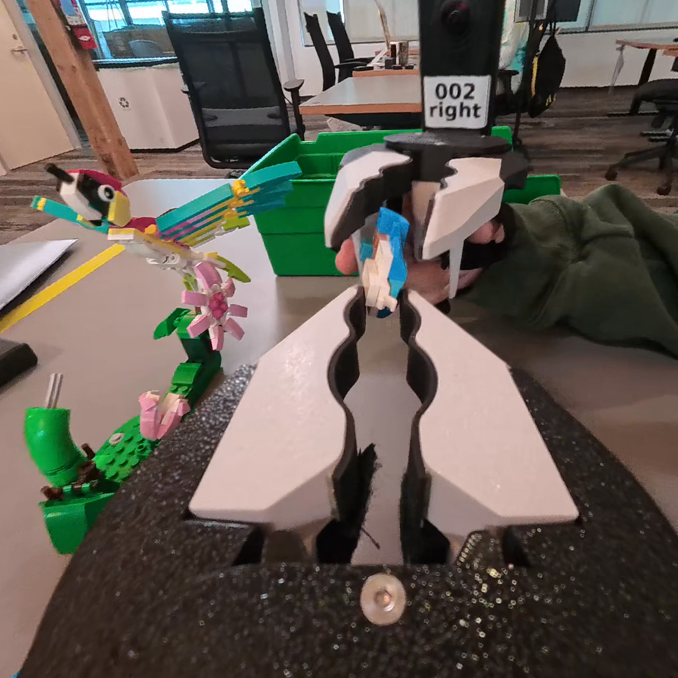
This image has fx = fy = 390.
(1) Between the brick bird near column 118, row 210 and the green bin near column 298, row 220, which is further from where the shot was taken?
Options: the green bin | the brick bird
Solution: the green bin
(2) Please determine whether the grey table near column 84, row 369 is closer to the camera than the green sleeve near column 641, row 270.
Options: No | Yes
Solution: No
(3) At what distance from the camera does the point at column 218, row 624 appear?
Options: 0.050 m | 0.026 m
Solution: 0.050 m
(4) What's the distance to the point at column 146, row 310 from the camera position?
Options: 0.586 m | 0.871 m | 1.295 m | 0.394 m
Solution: 0.394 m
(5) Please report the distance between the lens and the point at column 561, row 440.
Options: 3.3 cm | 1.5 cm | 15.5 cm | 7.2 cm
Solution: 7.2 cm
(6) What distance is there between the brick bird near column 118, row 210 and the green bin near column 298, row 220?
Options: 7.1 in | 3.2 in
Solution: 7.1 in
